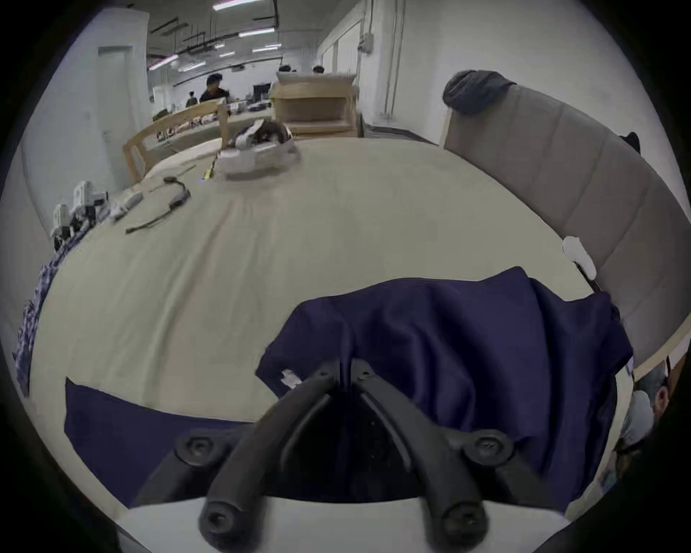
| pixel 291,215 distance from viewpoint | 290 mm |
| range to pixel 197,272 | 212 mm |
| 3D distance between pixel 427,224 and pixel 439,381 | 239 mm |
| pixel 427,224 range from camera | 296 mm |
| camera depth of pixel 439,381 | 128 mm |
